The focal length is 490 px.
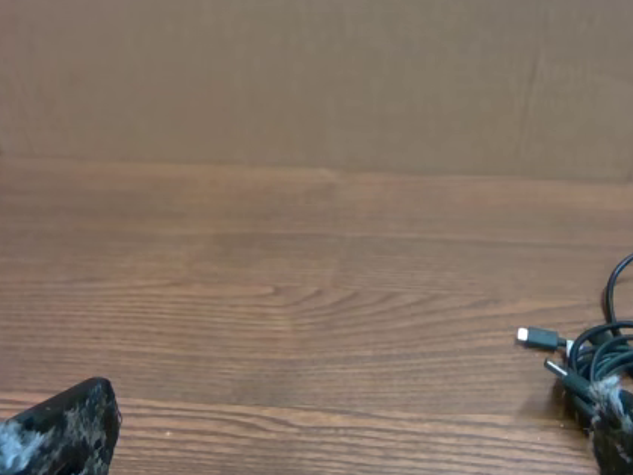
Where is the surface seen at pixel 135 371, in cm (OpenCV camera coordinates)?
(-11.9, 8.9, 33.8)

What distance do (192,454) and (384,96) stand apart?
436 millimetres

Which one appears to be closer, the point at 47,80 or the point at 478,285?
the point at 478,285

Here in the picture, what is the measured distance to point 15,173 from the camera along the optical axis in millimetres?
633

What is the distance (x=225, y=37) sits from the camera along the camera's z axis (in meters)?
0.566

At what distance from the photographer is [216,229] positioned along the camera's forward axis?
498 mm

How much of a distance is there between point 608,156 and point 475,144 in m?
0.165

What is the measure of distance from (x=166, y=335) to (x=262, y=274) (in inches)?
3.72

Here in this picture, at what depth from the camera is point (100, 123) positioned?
63.9cm

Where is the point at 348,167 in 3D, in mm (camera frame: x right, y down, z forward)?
(42, -89, 623)

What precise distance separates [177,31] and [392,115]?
0.263 m

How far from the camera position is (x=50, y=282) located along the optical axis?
1.414ft

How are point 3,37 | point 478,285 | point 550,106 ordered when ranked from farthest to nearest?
point 3,37 → point 550,106 → point 478,285

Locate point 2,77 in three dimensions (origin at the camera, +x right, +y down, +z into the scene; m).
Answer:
(-0.379, -0.194, 0.629)

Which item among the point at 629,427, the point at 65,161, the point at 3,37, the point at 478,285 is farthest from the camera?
the point at 65,161

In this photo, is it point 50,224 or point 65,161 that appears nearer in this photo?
point 50,224

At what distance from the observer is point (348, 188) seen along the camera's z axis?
570 mm

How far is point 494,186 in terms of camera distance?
56.5 centimetres

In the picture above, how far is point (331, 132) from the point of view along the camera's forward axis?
603 mm

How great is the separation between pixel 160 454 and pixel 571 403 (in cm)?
24.4

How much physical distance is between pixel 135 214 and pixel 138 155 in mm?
151

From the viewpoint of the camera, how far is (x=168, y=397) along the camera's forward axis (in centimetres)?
31.7
